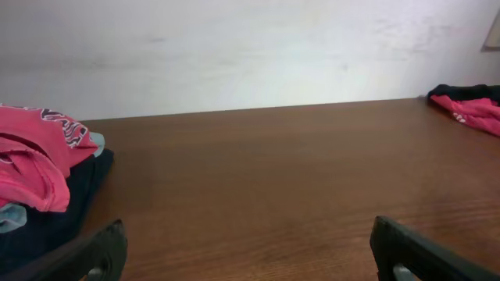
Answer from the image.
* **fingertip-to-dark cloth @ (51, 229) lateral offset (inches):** 8 left
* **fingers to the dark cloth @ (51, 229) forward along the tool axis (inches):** 5
